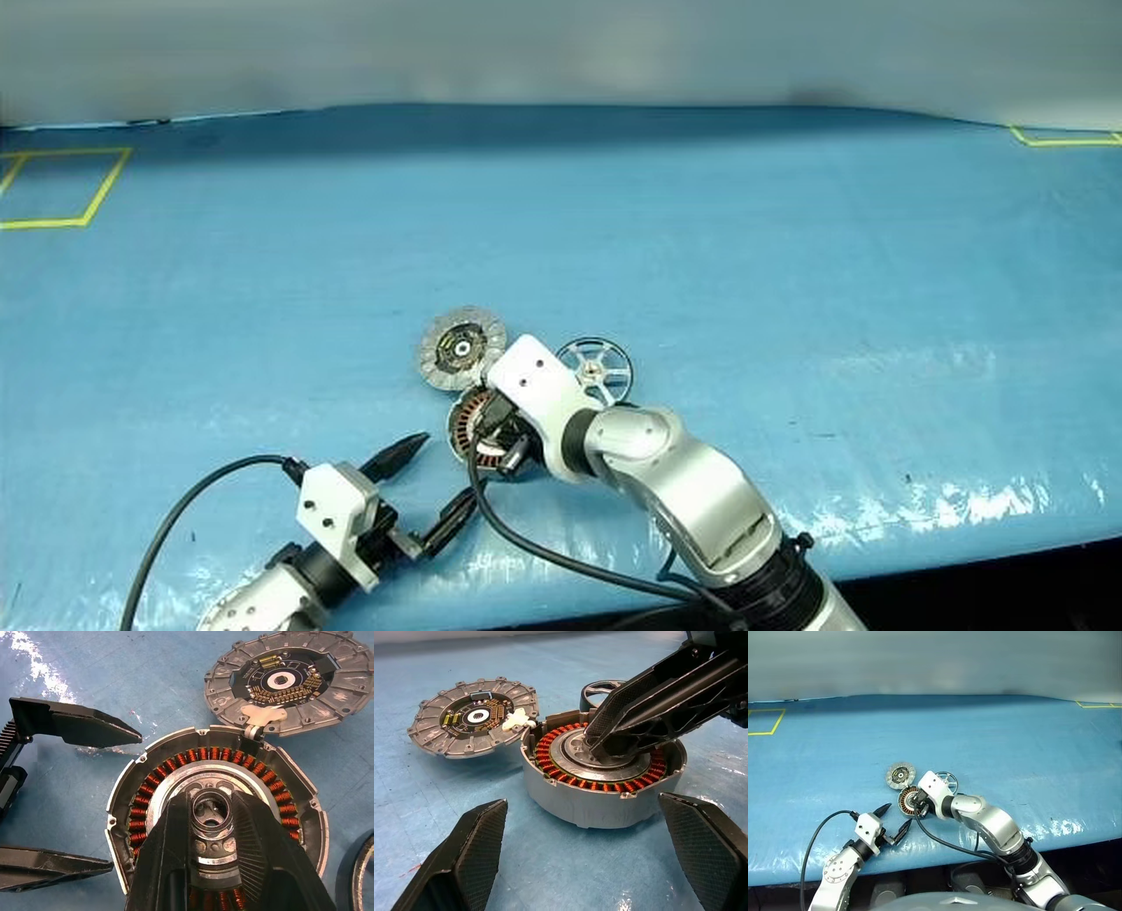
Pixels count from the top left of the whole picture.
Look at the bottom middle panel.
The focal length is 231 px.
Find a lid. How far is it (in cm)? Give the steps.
Pixel: (474, 717)
Opposite edges: (410, 727), (537, 709)
Span in pixels = sqrt((537 - 410)^2 + (727 - 709)^2) = 128 px
Physical span: about 8.8 cm
Depth = focal length * physical span / span in pixels = 231 * 8.8 / 128 = 15.9 cm
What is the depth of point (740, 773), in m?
0.17
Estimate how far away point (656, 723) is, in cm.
9.7
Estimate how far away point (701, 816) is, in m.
0.07
